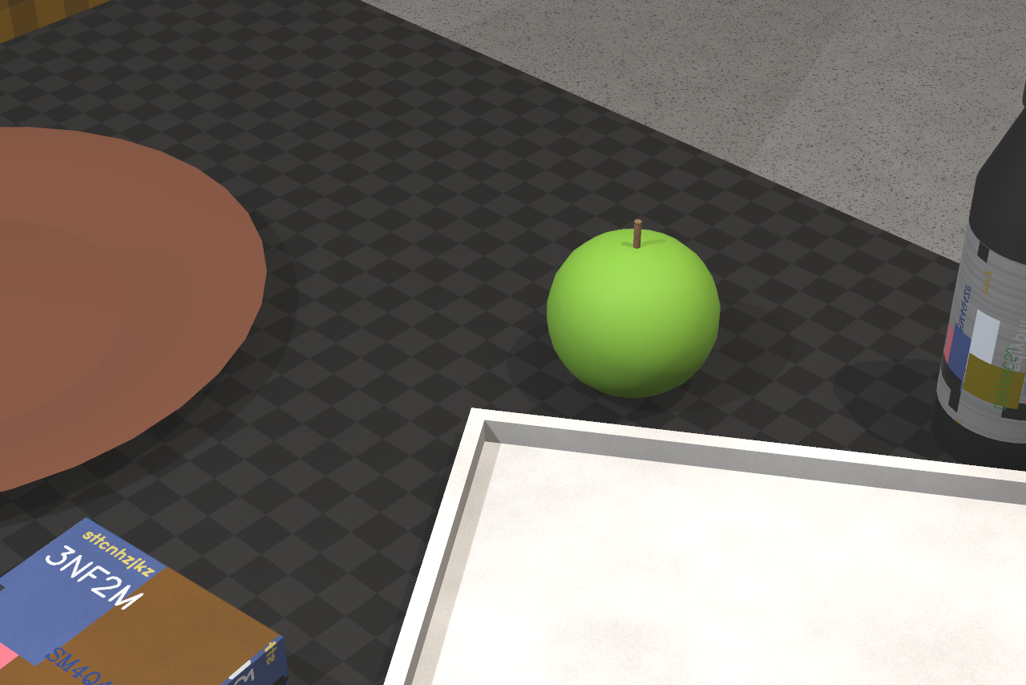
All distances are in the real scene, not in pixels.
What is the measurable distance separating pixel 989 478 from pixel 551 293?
15.8 centimetres

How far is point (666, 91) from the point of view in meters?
2.717

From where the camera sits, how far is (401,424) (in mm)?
603

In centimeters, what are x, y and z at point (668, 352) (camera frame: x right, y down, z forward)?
(5.2, 0.3, 58.4)

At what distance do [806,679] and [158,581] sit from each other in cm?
19.0

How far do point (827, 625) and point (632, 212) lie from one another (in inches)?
9.44

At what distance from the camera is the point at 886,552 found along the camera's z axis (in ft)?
1.799

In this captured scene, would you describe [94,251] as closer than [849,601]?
No

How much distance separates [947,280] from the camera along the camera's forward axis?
2.215 feet

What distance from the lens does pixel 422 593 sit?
0.520 meters

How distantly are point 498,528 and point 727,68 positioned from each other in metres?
2.303

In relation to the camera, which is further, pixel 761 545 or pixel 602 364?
pixel 602 364

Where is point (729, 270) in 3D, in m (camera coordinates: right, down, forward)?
(0.084, -0.028, 0.680)

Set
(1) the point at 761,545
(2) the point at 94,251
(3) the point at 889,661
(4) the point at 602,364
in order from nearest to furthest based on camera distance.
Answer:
(3) the point at 889,661 < (1) the point at 761,545 < (4) the point at 602,364 < (2) the point at 94,251

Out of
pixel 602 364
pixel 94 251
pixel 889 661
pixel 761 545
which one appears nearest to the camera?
pixel 889 661

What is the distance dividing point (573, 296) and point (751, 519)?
96 mm

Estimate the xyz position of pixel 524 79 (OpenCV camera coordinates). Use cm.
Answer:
(0.5, -12.2, 80.5)

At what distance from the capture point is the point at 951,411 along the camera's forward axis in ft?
1.912

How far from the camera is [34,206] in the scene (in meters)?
0.704

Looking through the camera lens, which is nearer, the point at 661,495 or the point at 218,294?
the point at 661,495

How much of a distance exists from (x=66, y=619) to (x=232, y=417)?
0.588ft

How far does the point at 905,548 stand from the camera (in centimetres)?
55.0

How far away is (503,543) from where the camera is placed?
1.808 ft
